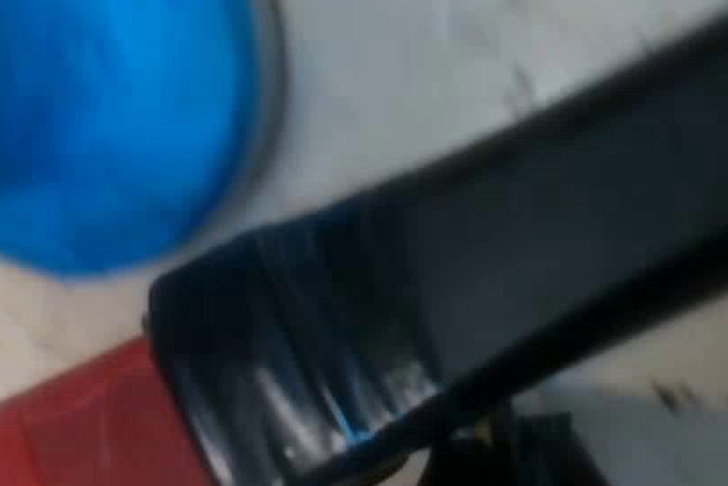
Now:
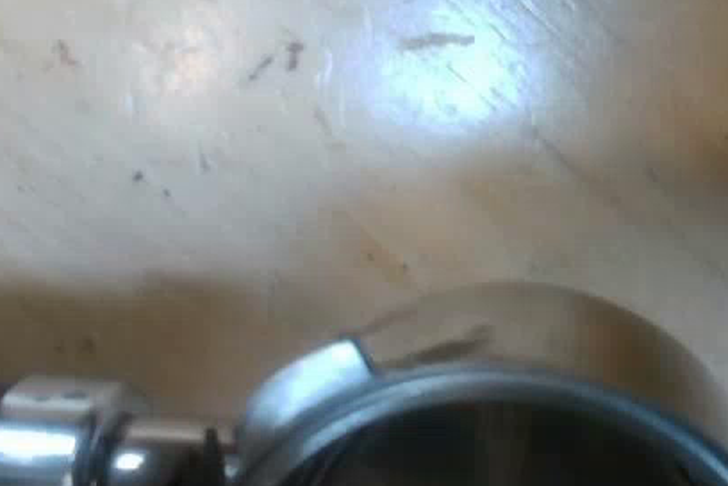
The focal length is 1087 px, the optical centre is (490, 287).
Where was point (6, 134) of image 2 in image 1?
out of view
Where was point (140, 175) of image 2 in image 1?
out of view
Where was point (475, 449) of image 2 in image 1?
out of view
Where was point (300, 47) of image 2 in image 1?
out of view
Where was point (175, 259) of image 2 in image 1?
out of view
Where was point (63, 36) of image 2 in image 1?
out of view
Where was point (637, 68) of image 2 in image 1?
out of view
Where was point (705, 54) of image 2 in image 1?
out of view
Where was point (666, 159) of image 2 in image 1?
out of view
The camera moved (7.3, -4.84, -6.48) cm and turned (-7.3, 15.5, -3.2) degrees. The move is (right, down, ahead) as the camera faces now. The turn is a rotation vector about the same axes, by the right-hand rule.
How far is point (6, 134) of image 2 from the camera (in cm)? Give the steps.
Match in image 1: out of view, so can't triangulate
Depth ≈ 15.7 cm
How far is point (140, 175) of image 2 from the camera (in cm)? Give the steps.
Match in image 1: out of view, so can't triangulate
Depth ≈ 15.6 cm
